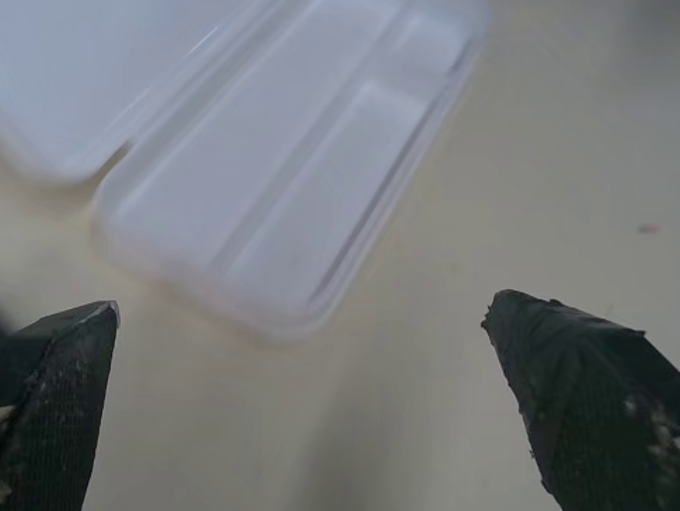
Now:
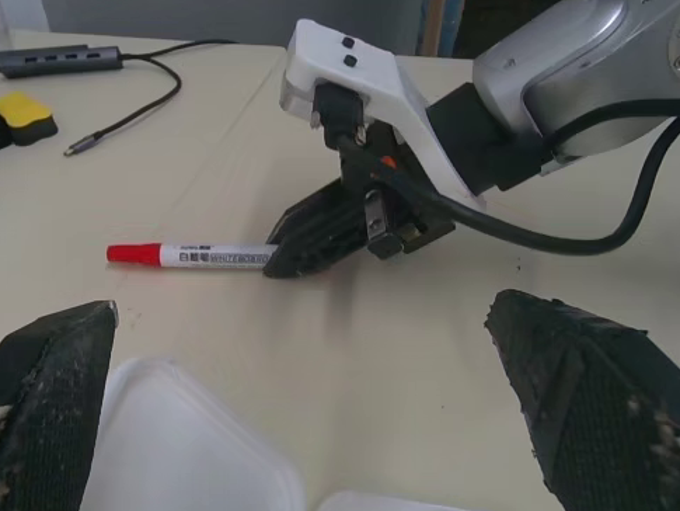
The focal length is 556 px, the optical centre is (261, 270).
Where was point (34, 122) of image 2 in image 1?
out of view
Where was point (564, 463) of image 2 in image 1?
on the gripper
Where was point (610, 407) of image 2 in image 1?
on the gripper
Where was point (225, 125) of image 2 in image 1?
out of view
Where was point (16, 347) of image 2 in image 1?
on the gripper
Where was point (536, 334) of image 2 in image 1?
on the gripper
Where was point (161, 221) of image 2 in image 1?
out of view
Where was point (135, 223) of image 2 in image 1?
out of view
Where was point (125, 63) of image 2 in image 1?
out of view
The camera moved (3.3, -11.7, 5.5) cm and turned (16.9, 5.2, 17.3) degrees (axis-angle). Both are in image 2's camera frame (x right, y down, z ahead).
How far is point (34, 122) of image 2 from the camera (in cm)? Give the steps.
Same point in image 1: out of view, so can't triangulate
Depth ≈ 42.7 cm
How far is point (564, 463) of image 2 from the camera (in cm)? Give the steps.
Same point in image 1: it moves with the camera, so can't triangulate
Depth ≈ 7.9 cm
